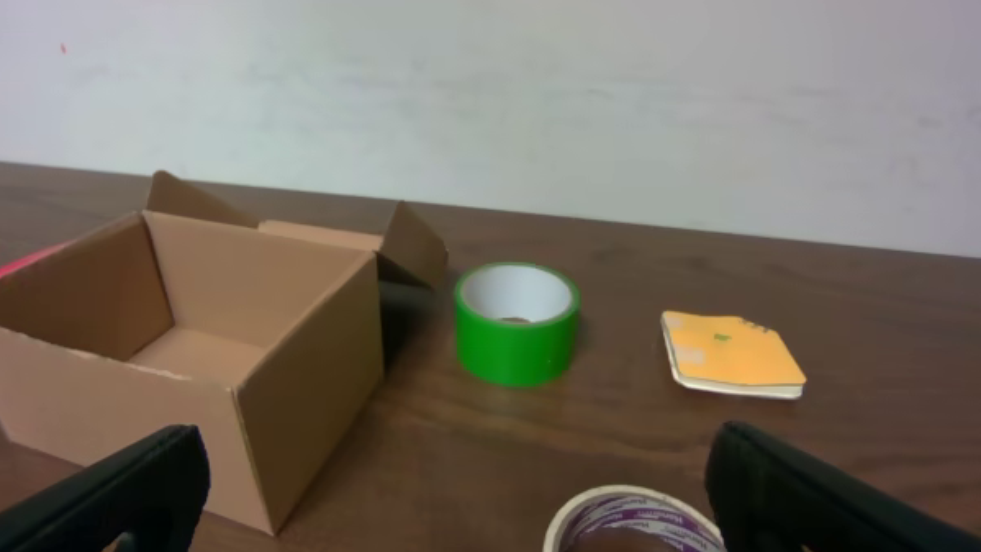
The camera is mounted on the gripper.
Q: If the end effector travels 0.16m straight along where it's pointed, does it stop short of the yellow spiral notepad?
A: Yep
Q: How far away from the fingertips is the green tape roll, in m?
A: 0.330m
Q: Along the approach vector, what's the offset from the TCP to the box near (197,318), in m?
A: 0.284m
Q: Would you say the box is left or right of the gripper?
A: Left
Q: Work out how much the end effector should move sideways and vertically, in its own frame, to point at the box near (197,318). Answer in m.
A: Left by 0.199m; down by 0.133m
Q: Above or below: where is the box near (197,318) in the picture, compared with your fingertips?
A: Above
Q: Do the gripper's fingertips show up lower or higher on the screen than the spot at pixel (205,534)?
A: Higher
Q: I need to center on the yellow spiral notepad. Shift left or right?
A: Right
